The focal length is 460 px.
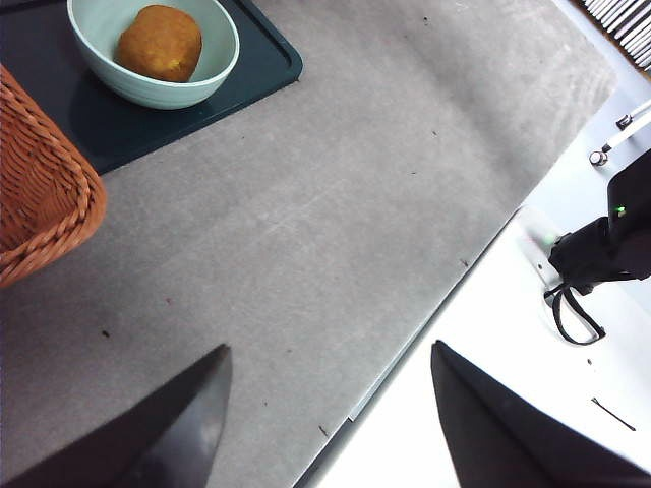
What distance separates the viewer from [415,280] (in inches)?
16.52

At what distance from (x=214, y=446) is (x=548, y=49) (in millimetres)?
822

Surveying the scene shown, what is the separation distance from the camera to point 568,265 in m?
0.489

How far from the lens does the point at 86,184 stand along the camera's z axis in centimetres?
26.3

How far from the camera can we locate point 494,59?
0.656m

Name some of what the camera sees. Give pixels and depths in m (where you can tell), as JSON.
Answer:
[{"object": "brown-orange fruit", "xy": [159, 43], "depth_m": 0.350}, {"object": "bowl", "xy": [209, 76]}, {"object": "desk", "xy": [306, 203], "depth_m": 0.405}]

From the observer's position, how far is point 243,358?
0.323 metres

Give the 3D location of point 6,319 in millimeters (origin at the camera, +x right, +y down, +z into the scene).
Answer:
(-192, 44, 273)

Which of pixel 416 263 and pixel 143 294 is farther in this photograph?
pixel 416 263

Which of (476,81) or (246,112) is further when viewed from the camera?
(476,81)

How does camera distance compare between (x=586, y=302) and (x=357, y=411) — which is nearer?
(x=357, y=411)

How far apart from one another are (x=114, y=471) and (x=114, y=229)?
0.284 meters

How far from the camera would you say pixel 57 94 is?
1.138 feet

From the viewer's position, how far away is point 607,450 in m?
0.074

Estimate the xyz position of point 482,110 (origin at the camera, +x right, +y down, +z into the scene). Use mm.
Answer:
(189, -171, 588)

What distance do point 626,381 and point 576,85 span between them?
18.61 inches

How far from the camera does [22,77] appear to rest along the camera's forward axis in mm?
341

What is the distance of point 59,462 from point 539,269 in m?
0.500
